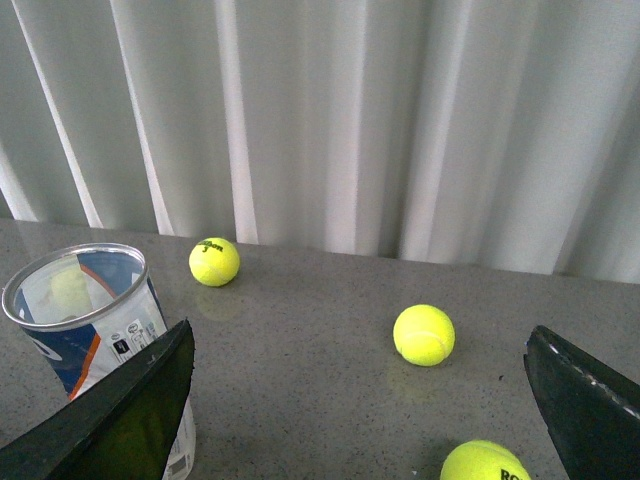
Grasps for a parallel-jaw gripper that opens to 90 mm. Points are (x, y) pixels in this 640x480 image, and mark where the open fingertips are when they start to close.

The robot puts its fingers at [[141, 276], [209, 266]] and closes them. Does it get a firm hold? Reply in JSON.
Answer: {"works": false, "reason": "finger_hits_object"}

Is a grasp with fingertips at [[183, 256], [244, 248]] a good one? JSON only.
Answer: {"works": false, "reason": "slips"}

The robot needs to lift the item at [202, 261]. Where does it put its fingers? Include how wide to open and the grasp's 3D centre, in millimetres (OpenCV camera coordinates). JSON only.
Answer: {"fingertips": [[183, 267], [247, 259]], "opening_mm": 90, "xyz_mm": [-150, 26, 572]}

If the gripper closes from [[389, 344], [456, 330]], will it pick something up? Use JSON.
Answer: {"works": true}

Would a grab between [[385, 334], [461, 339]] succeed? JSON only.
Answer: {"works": true}

